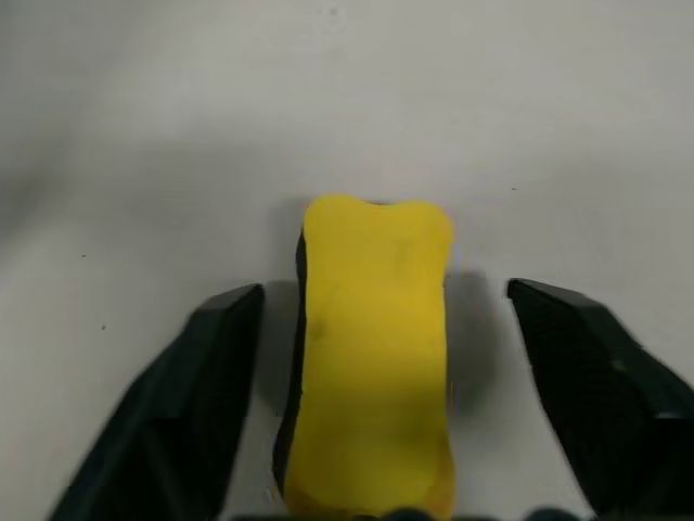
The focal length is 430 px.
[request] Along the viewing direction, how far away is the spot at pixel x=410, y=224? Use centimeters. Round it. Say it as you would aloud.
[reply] Ten centimetres
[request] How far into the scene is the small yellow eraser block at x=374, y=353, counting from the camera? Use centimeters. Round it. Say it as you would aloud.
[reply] Eight centimetres
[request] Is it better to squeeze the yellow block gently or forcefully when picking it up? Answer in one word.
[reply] Gently
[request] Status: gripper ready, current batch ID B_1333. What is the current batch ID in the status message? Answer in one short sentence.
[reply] The current batch ID is B_1333.
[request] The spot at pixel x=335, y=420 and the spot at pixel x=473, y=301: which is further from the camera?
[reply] The spot at pixel x=473, y=301
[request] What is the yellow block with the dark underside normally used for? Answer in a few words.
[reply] Wiping a whiteboard clean
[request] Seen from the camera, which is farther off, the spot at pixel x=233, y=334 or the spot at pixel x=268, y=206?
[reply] The spot at pixel x=268, y=206
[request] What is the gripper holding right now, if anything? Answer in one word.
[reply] Nothing
